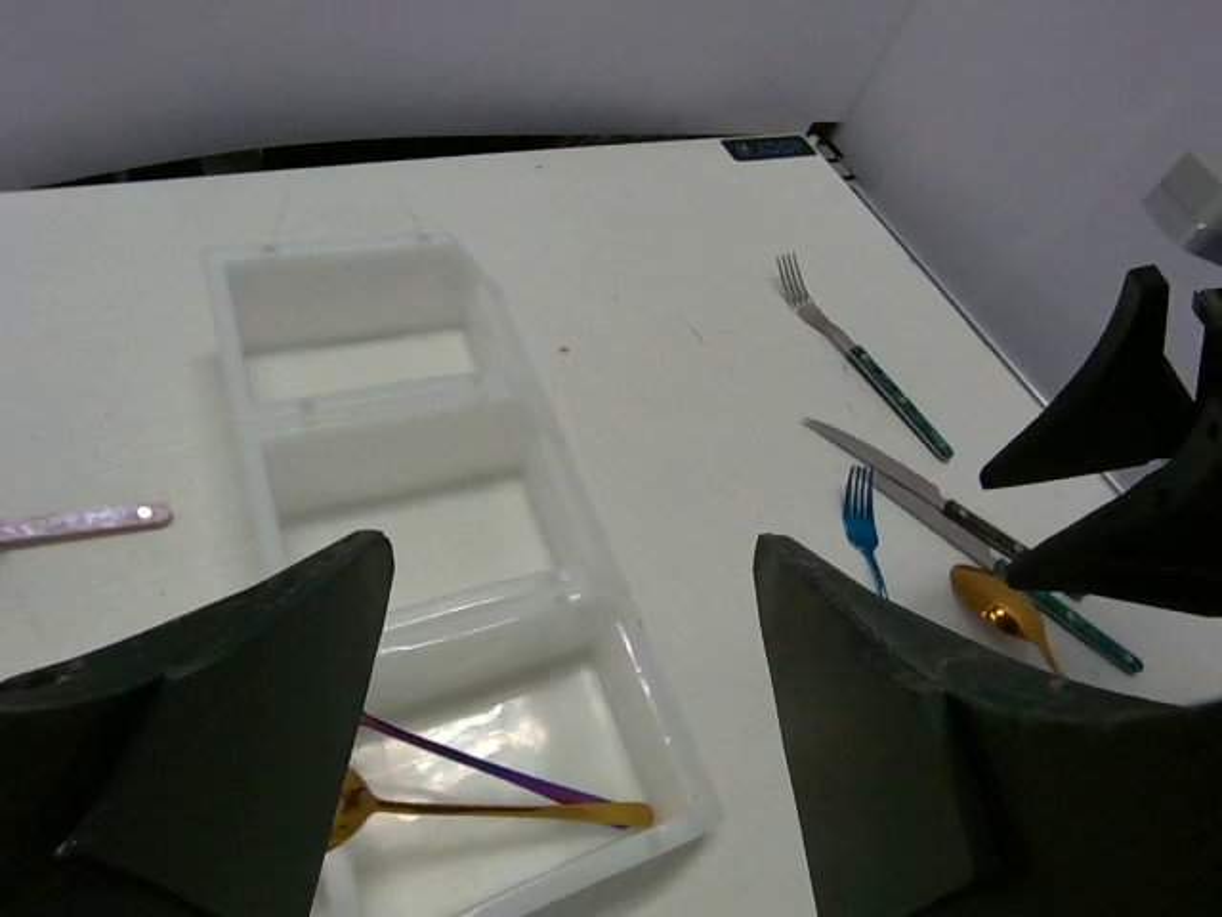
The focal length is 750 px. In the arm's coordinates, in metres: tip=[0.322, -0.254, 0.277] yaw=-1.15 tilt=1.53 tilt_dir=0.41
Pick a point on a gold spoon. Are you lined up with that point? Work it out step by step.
Gold spoon: at (358, 807)
Spot straight below the gripper: (424, 823)
Gap right in the image ≈ -0.031 m
Gap up in the image ≈ -0.011 m, after correcting for the viewing angle (in raw pixels, the point is above the landing spot)
Image right, in the arm's axes = (cos(yaw), sin(yaw)) = (cos(-1.15), sin(-1.15)) = (0.408, -0.913)
Image up, in the arm's axes = (-sin(yaw), cos(yaw)) = (0.913, 0.408)
Move = gap right × image right + gap up × image up = -0.031 × (0.408, -0.913) + (-0.011) × (0.913, 0.408) = (-0.023, 0.024) m
Target = tip + move = (0.322, -0.254) + (-0.023, 0.024) = (0.299, -0.230) m
Distance to move = √((-0.023)² + 0.024²) = 0.033 m
Lined up (within 0.02 m)? 0.033 ≥ 0.02, so no
